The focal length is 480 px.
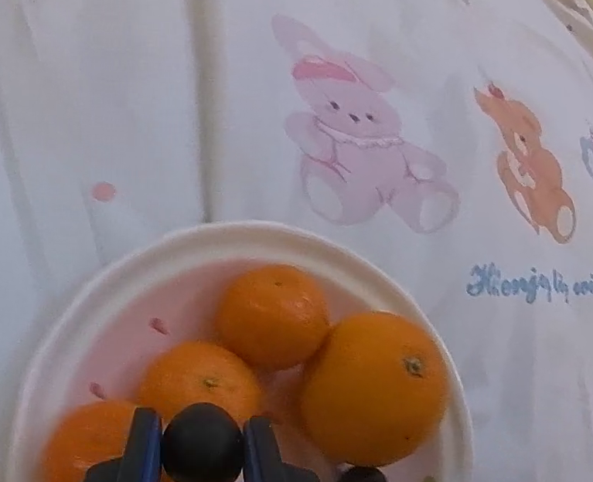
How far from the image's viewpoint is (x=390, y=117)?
30.0 cm

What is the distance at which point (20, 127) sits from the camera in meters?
0.184

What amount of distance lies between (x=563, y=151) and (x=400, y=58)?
0.187 meters

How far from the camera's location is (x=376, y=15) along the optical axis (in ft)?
1.158

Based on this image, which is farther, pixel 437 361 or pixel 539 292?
pixel 539 292

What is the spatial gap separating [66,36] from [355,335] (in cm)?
20.5

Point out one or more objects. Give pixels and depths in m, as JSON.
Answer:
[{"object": "dark berry", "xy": [202, 448], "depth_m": 0.104}]

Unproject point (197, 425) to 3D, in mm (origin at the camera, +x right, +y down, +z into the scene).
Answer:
(-23, 45, 108)

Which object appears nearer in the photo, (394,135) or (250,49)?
(250,49)

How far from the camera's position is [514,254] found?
0.964 ft

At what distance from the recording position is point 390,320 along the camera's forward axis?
0.184 metres

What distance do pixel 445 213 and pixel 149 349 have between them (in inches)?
7.54

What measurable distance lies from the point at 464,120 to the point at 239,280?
0.237m

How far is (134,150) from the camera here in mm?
208

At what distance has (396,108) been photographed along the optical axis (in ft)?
1.011

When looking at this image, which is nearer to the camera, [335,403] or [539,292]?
[335,403]

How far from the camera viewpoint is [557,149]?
39.0 cm

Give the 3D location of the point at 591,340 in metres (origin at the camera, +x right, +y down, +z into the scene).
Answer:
(0.226, 0.063, 0.305)
